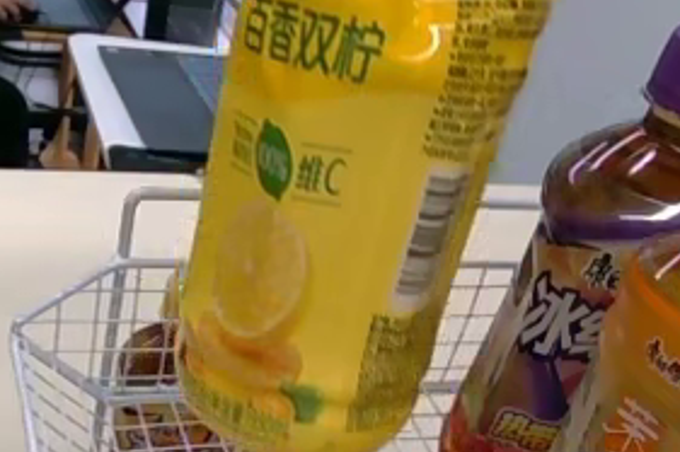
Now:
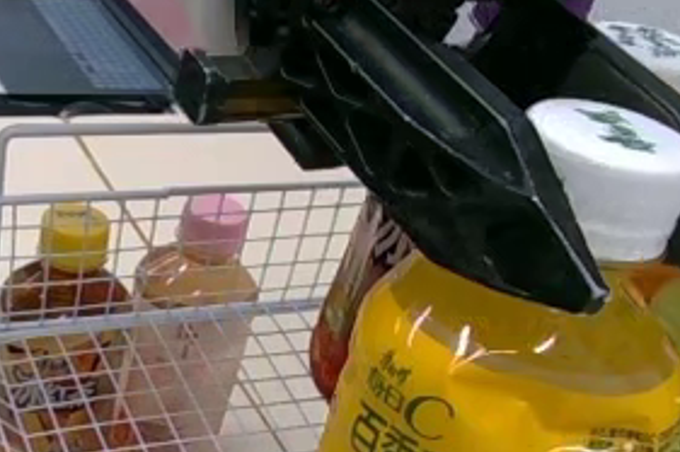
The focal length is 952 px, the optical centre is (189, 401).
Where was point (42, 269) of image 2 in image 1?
[162, 333]
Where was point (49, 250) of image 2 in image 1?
[173, 316]
